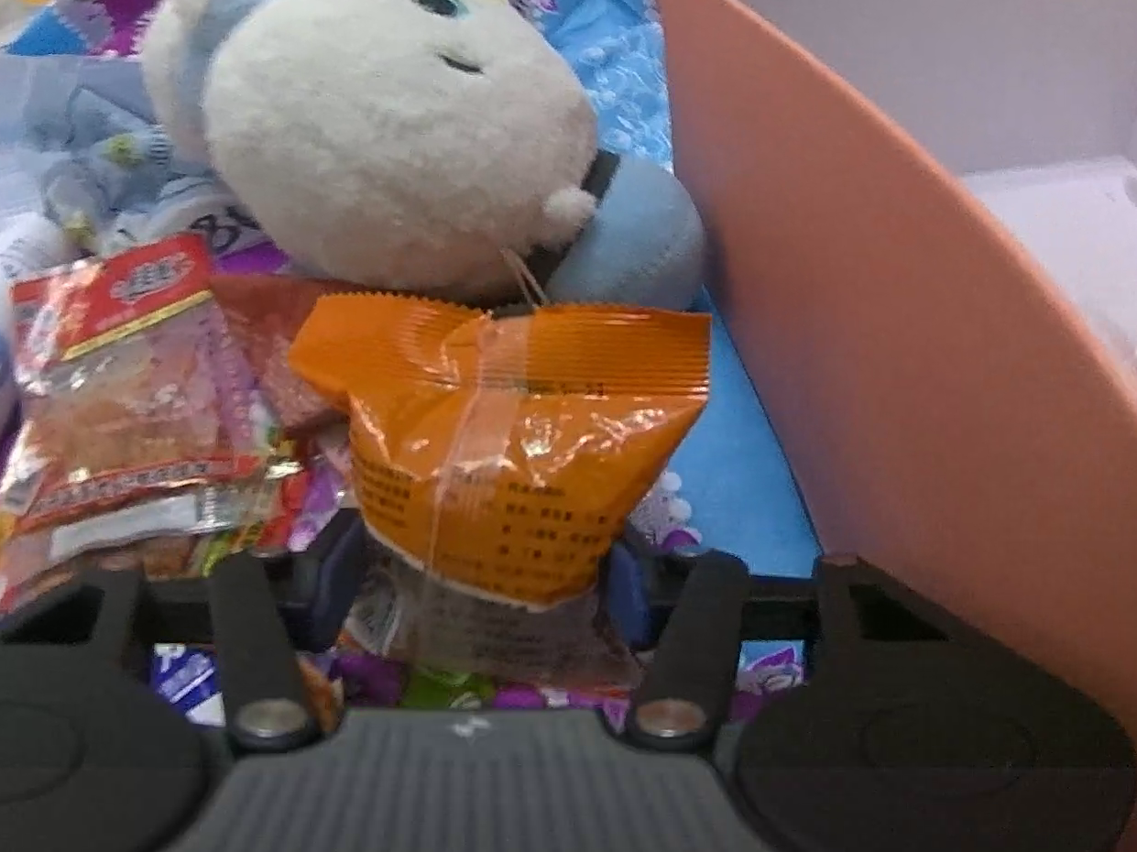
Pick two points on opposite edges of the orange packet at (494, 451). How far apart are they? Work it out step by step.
Actual size ≈ 5.4 cm
Edge pixels: (487, 597), (501, 317)
Apparent size = √((501 − 487)² + (597 − 317)²) = 280 px
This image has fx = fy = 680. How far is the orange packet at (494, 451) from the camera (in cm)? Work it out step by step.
Depth = focal length × actual size / apparent size = 680 × 5.4 / 280 = 13.1 cm
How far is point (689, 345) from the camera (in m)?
0.123
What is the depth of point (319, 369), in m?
0.140
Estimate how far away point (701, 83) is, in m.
0.190
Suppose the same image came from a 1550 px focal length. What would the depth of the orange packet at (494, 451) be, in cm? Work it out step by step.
Depth = focal length × actual size / apparent size = 1550 × 5.4 / 280 = 29.9 cm
